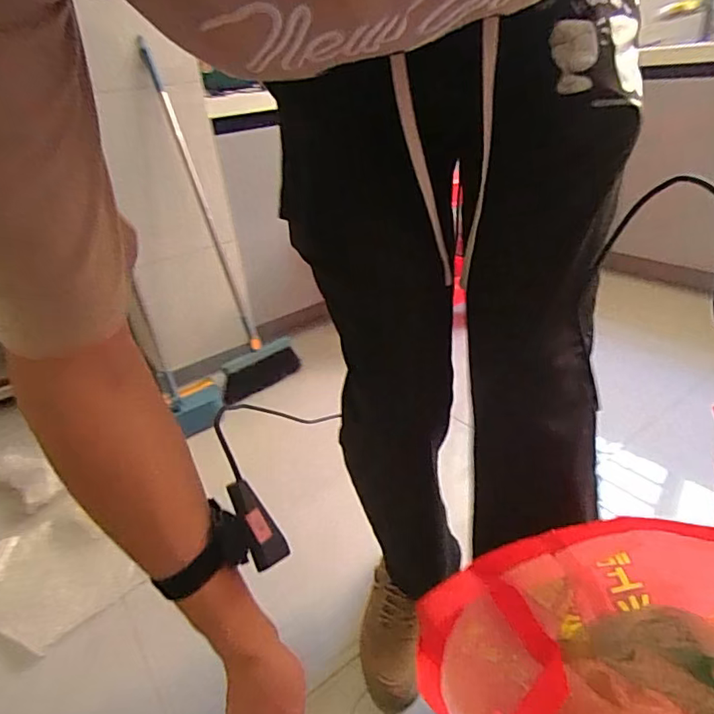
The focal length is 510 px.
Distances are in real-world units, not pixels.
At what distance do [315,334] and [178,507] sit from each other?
1277mm

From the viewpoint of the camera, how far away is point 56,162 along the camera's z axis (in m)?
0.241

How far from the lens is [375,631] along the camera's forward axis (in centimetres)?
75.7

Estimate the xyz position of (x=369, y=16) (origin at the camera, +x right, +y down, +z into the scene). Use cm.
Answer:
(0.6, -15.8, 23.7)

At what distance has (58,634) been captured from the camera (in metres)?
0.873

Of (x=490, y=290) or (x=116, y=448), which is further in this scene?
(x=490, y=290)

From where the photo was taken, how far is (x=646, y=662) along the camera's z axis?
0.419 meters

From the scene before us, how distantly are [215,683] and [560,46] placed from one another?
0.897 meters

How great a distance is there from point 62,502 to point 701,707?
1181mm

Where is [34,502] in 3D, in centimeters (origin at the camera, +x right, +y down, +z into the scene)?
(-72.7, 32.9, 115.2)

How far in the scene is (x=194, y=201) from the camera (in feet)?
4.365

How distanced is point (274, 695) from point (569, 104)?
0.529 metres

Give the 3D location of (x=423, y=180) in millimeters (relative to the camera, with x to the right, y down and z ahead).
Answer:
(57, -152, 440)

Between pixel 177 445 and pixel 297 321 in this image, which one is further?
pixel 297 321

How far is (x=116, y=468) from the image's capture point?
0.328 meters

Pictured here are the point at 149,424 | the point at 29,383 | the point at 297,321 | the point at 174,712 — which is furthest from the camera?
the point at 297,321

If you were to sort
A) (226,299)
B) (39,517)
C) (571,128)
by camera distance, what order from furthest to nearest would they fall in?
(226,299) → (39,517) → (571,128)

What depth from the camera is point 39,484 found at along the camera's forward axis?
1.178 metres

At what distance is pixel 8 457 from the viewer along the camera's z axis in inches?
50.09

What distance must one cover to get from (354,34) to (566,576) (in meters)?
0.450

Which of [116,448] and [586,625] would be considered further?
[586,625]

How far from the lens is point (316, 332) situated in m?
1.631

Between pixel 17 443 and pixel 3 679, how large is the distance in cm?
61.5
